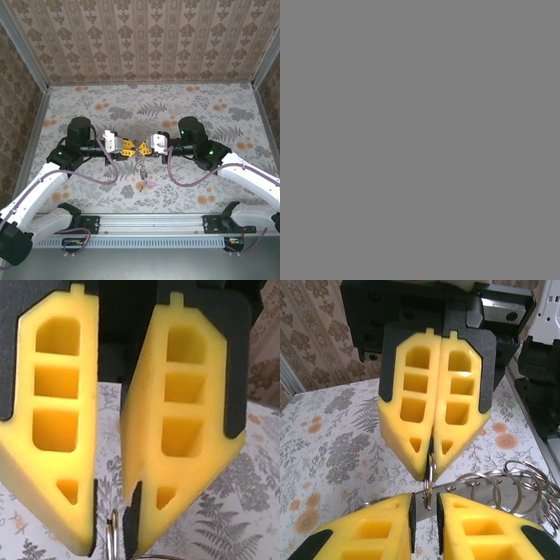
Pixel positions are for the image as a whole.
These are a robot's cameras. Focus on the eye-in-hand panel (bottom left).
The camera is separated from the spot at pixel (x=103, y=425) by 54.2 centimetres.
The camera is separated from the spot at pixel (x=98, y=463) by 49.1 centimetres.
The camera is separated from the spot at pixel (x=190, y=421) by 10.8 centimetres.
